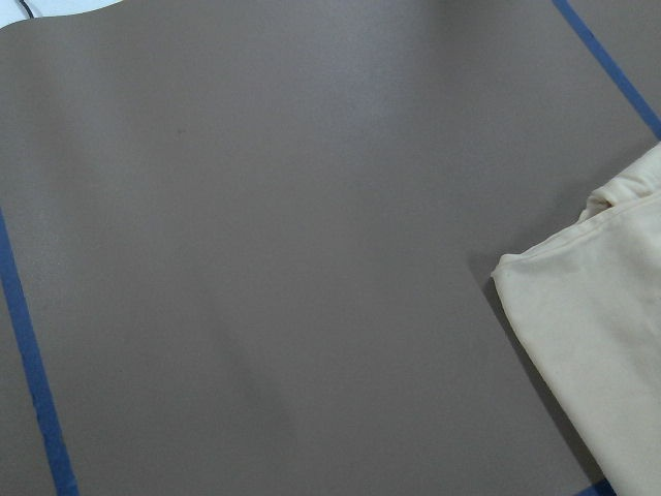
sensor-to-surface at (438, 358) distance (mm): 261
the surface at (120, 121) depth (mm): 307
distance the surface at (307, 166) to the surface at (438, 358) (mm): 137
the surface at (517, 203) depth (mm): 290
